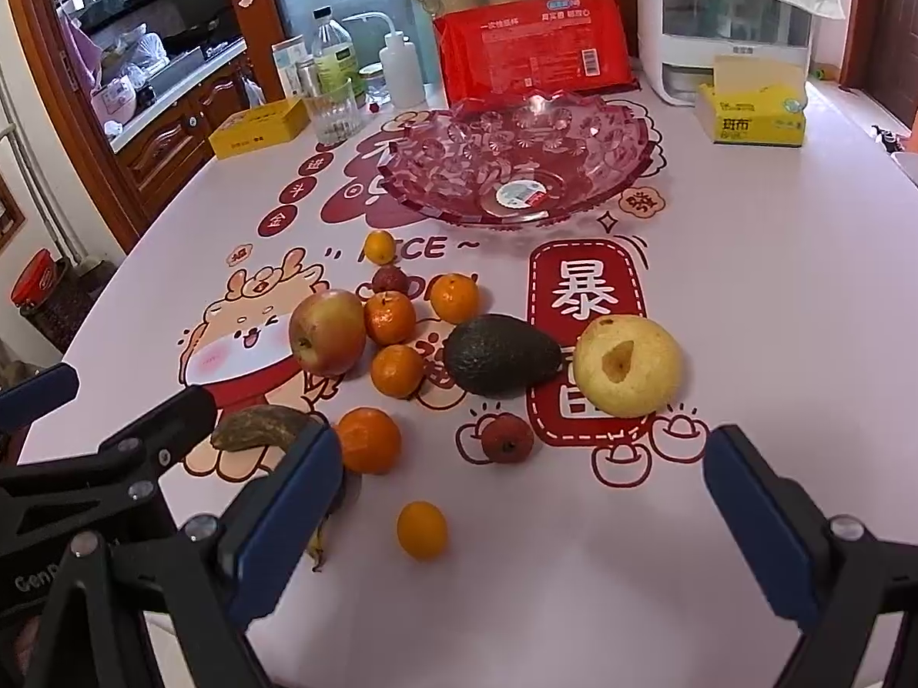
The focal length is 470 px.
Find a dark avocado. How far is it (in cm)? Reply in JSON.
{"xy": [492, 355], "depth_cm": 30.6}
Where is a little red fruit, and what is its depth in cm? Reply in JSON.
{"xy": [505, 438], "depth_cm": 28.1}
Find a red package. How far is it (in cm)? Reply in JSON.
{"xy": [548, 45], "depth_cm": 61.0}
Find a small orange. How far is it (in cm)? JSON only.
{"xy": [368, 434], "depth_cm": 28.2}
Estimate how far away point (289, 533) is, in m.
0.080
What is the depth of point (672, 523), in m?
0.255
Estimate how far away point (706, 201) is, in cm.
46.9
